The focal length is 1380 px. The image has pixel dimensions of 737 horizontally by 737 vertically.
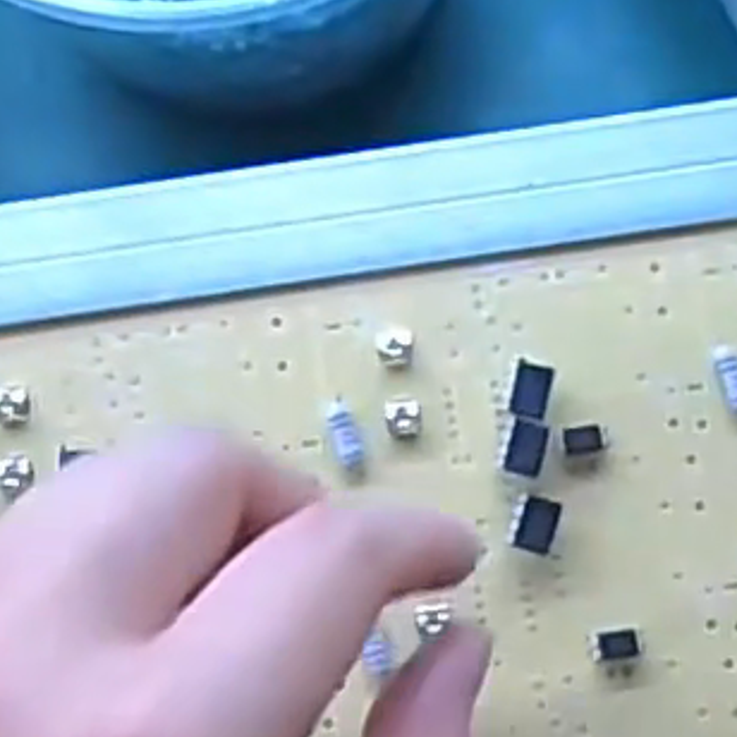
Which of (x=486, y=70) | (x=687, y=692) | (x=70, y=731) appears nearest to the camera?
(x=70, y=731)

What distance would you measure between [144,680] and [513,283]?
11.2cm

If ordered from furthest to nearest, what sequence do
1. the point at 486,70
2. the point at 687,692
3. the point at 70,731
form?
the point at 486,70
the point at 687,692
the point at 70,731

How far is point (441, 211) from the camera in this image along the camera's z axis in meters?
0.25

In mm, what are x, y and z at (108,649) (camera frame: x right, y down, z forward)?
(-30, 32, 163)

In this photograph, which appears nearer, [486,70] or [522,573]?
[522,573]

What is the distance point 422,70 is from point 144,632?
0.712ft

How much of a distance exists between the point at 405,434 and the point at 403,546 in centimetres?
5.9

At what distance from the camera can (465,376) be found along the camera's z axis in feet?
0.80

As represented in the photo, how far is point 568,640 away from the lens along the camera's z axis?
0.778 ft

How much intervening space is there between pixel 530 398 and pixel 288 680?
0.289 ft

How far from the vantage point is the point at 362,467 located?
241mm

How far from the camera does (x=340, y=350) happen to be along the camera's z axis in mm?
245

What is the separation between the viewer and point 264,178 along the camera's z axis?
24.8 cm

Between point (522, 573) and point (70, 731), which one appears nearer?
point (70, 731)

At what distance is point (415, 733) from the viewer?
0.646 feet

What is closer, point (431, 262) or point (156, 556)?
point (156, 556)

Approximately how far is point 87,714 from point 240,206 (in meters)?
0.11

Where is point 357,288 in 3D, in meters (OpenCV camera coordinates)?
(-0.002, -0.014, 0.246)

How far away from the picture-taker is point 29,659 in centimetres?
16.2

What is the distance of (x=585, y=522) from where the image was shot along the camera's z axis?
240 millimetres

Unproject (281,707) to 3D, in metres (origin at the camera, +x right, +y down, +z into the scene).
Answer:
(-0.010, 0.038, 0.160)

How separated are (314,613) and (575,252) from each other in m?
0.10
